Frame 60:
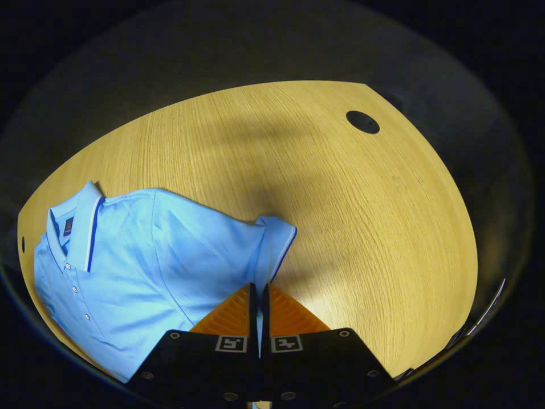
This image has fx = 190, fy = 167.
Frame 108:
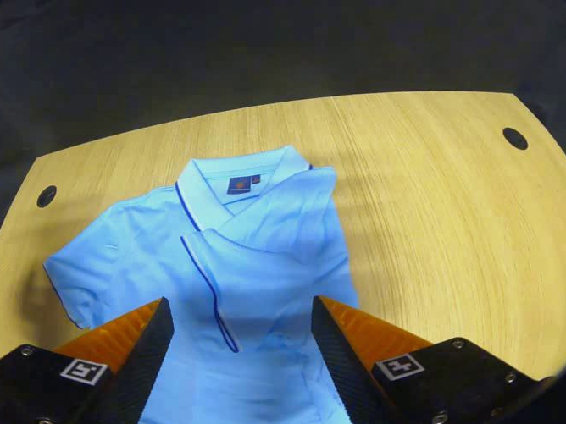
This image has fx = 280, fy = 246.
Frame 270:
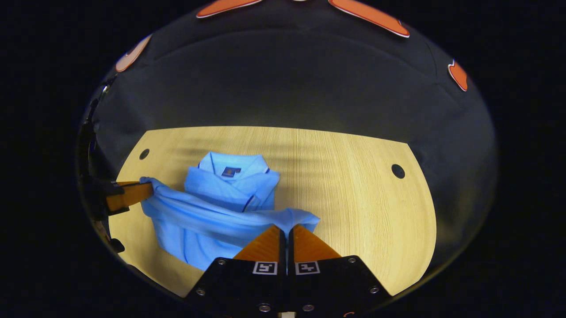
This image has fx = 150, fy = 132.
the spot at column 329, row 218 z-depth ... 9.6 inches
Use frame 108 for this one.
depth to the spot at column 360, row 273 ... 10.1 inches
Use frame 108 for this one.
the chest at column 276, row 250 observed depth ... 10.8 inches
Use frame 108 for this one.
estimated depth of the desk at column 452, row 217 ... 10.9 inches
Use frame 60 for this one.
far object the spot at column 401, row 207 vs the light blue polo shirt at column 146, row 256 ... The spot at column 401, row 207
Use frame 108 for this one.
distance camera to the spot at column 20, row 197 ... 14.5 inches
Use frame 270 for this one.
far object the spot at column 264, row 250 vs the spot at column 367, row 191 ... The spot at column 367, row 191
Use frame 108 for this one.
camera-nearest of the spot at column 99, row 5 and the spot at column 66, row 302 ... The spot at column 99, row 5
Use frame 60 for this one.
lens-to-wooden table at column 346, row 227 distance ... 6.1 inches
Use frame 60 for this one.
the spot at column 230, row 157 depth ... 6.9 inches
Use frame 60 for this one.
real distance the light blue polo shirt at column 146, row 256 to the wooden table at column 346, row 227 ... 7.3 inches
